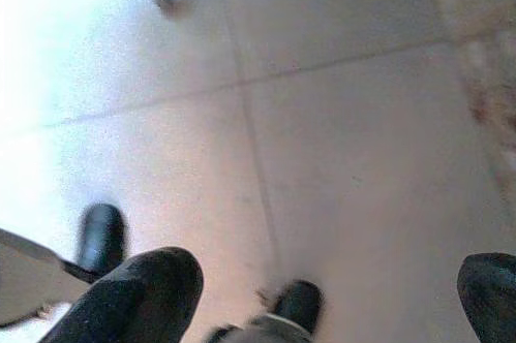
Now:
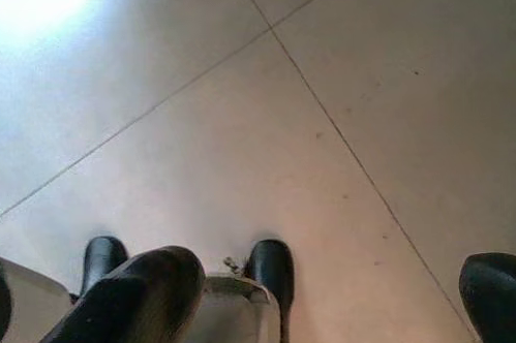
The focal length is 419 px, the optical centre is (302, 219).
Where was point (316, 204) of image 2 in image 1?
[220, 261]
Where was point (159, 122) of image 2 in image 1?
[107, 128]
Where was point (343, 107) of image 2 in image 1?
[278, 184]
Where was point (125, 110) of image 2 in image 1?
[80, 103]
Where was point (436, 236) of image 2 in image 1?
[315, 332]
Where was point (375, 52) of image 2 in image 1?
[327, 145]
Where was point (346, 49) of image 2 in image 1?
[302, 132]
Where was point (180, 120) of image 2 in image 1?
[127, 134]
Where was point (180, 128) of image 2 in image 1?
[124, 142]
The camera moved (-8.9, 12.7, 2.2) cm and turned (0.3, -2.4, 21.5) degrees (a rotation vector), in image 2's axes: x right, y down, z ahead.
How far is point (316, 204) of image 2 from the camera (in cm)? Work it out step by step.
Match in image 1: (220, 261)
Lens distortion: small
Without the rotation = (220, 261) rotated by (-0.3, 2.4, -21.5) degrees = (259, 287)
Shift in y = 287 - 204 = 83 px
Pixels from centre = 287 - 219 = 68 px
Depth = (focal length * move down - pixels from centre * move ahead) / shift = (419 * 12.7 - 68 * 2.2) / 83 = (5321.3 - 149.6) / 83 = 5171.7 / 83 = 62.3 cm
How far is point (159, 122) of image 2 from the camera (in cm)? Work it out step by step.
Match in image 1: (107, 128)
Lens distortion: small
Without the rotation = (107, 128) rotated by (-0.3, 2.4, -21.5) degrees = (109, 205)
Shift in y = 205 - 122 = 83 px
Pixels from centre = 205 - 219 = -14 px
Depth = (focal length * move down - pixels from centre * move ahead) / shift = (419 * 12.7 - (-14) * 2.2) / 83 = (5321.3 - (-30.8)) / 83 = 5352.1 / 83 = 64.5 cm
